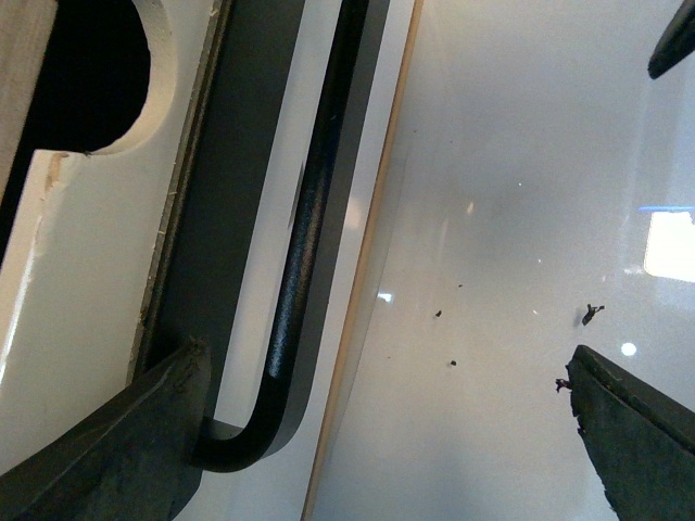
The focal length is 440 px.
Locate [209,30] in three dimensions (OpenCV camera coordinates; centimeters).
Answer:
(-3.2, -5.5, 10.1)

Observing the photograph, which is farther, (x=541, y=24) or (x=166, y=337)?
(x=541, y=24)

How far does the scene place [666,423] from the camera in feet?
0.239

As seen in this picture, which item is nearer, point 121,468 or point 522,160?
point 121,468

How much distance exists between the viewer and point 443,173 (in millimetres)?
262

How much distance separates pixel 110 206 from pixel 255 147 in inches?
1.76

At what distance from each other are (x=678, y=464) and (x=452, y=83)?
0.248 meters

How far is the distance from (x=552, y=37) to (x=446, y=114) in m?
0.073

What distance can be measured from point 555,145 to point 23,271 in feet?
0.824

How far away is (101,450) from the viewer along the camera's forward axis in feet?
0.215

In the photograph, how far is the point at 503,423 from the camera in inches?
8.96

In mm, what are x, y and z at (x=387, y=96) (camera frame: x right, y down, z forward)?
(24, -101, 256)

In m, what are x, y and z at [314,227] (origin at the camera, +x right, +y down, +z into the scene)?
(-0.007, -0.008, 0.092)

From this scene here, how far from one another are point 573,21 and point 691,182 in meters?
0.114

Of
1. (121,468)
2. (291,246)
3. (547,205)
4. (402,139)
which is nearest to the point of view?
(121,468)

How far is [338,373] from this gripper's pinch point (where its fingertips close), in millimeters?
156

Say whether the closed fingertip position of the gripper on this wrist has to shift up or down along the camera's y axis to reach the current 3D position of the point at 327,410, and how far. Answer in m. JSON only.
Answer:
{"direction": "down", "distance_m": 0.060}

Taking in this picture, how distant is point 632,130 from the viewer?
230mm

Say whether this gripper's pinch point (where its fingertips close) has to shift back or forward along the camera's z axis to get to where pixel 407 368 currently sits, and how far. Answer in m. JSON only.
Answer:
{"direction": "forward", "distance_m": 0.148}

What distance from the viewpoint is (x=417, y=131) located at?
272mm

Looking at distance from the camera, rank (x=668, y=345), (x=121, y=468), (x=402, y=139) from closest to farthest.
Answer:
(x=121, y=468) → (x=668, y=345) → (x=402, y=139)

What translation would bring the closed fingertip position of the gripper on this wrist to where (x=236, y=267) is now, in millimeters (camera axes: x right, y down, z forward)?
(-39, -21, 16)

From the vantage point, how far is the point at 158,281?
9.6 centimetres

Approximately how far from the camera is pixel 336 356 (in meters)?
0.244

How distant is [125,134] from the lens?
89mm

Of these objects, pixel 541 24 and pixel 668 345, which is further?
pixel 541 24

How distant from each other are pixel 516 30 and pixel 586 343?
0.188 m
